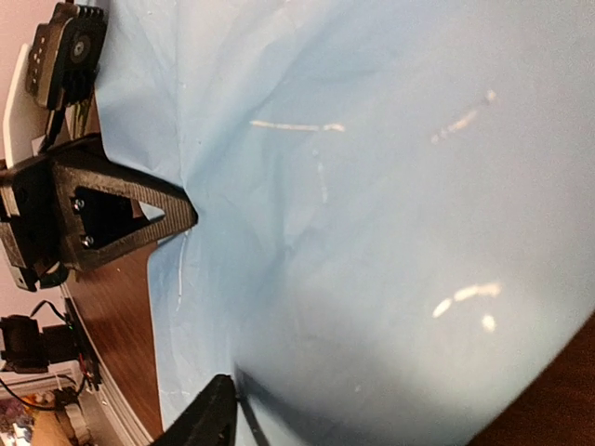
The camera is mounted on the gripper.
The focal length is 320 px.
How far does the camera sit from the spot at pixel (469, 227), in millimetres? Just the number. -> 75
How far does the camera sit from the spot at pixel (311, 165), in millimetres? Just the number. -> 101
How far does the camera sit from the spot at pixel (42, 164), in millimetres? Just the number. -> 114
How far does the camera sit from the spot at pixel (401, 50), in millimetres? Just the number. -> 80
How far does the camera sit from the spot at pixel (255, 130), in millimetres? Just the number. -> 113
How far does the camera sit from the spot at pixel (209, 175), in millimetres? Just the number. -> 131
